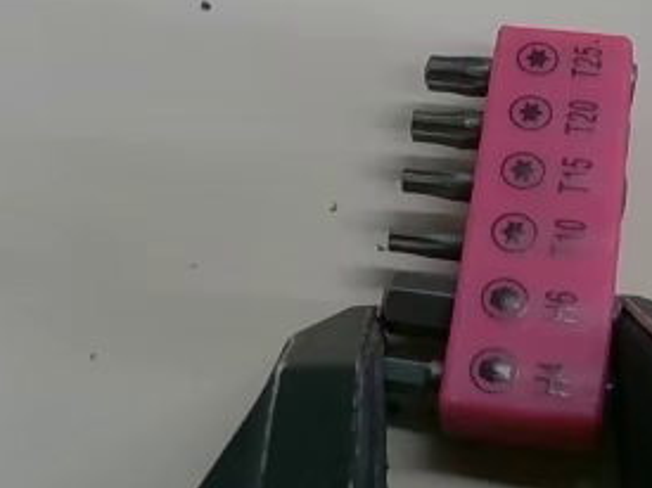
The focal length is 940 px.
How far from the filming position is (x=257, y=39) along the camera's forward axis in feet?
0.402

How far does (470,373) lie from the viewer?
0.285 feet

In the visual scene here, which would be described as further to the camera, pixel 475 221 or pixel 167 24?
pixel 167 24

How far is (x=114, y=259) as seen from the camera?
110mm

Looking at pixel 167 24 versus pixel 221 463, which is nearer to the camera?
pixel 221 463

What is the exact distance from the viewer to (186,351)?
0.102m

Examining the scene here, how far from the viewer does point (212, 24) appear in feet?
0.413

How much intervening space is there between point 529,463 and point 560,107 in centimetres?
3.8

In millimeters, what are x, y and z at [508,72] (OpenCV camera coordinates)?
(20, -18, 102)

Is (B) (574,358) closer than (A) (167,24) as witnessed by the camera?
Yes

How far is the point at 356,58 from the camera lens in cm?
11.7

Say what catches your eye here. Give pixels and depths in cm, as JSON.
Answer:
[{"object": "pink bit holder", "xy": [544, 223], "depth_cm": 9.3}]

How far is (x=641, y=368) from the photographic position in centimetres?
8.0

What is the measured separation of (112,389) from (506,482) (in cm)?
4.3

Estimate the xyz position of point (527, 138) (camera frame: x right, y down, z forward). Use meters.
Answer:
(0.021, -0.011, 0.098)

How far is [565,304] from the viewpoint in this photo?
8.8 cm
